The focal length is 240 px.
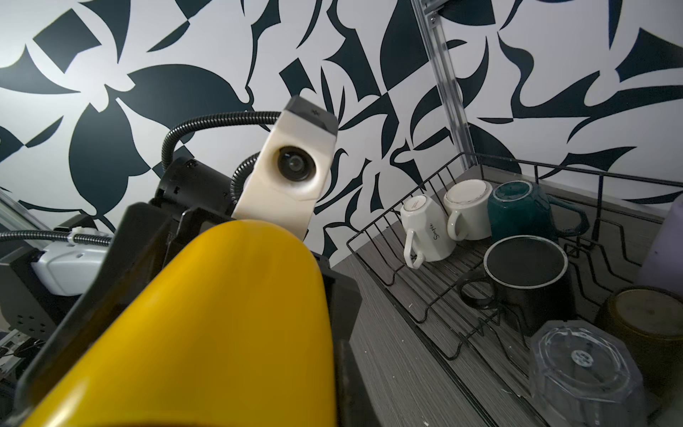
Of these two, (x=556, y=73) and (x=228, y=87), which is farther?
(x=228, y=87)

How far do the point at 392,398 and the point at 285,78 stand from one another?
619 millimetres

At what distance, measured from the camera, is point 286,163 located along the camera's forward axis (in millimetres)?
122

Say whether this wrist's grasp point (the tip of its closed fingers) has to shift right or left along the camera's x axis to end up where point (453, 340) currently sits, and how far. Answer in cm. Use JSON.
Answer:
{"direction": "right", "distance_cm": 19.3}

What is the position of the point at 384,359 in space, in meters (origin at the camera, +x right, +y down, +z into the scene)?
(0.096, 0.233, 0.415)

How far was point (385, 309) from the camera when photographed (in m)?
0.485

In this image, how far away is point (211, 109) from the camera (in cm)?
54.0

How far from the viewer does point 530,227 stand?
333 millimetres

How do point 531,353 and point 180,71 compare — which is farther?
point 180,71

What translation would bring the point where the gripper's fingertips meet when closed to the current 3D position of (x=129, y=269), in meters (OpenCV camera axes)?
(-0.095, -0.028, 0.014)

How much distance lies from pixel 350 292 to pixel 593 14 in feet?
1.693

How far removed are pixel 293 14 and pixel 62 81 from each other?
0.478m

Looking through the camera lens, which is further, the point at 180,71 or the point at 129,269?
the point at 180,71

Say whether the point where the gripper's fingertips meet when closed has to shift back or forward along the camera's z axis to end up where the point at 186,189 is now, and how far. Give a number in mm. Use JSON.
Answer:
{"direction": "forward", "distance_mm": 107}

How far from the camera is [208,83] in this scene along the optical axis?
523 mm

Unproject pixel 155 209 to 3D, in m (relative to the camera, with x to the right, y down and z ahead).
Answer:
(-0.093, -0.003, 0.129)

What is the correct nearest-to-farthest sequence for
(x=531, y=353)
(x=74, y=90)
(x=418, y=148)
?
(x=531, y=353) → (x=74, y=90) → (x=418, y=148)

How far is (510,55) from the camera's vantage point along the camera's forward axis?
18.29 inches

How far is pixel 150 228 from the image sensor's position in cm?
12.2

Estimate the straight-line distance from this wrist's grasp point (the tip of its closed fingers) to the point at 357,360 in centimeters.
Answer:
39.9

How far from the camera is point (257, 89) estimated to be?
21.59 inches

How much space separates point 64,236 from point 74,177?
1.215 ft

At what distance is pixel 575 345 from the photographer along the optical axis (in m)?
0.215

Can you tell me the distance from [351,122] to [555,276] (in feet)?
1.621

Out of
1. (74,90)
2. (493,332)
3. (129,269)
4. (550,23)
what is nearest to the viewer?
(129,269)

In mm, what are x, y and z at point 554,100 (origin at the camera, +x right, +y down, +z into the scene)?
(413, -195, 435)

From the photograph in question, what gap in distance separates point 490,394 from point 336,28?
679 mm
